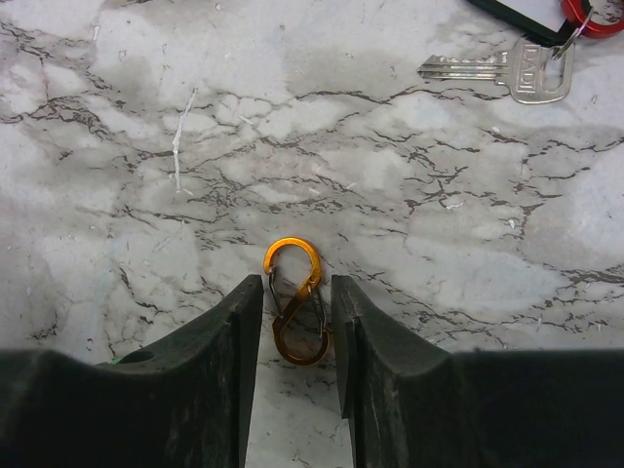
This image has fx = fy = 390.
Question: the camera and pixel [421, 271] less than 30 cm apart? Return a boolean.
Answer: true

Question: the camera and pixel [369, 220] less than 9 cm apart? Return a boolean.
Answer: false

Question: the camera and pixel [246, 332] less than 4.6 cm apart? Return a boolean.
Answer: false

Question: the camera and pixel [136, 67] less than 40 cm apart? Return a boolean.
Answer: true

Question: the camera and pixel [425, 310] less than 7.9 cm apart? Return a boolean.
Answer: false

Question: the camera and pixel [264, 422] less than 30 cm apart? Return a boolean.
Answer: true

